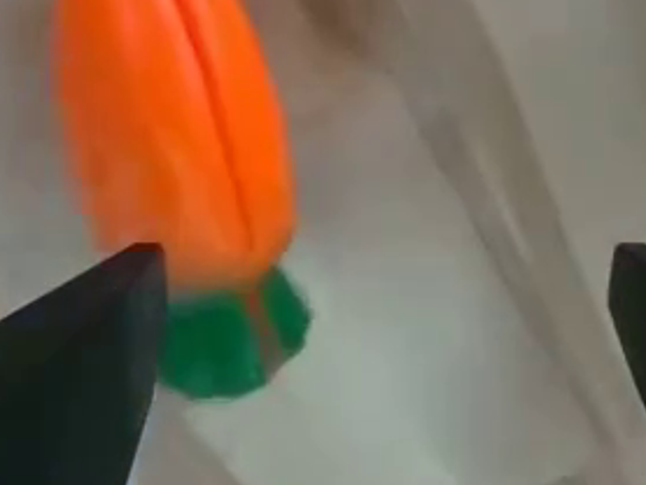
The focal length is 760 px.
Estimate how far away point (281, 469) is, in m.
0.19
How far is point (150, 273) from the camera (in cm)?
9.6
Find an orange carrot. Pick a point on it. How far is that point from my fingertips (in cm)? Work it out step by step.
Where the fingertips would meet: pixel (412, 280), depth ~ 10.9 cm
Orange carrot: pixel (176, 127), depth ~ 11.9 cm
Ahead = object depth - fingertip depth = 11.9 - 10.9 = 1.0 cm
Right of the fingertips ~ -3.6 cm
Down from the fingertips ~ -2.2 cm
Straight-line distance = sqrt(ahead**2 + right**2 + down**2) = sqrt(1.0**2 + (-3.6)**2 + (-2.2)**2) = 4.3 cm
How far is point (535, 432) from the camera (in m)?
0.21
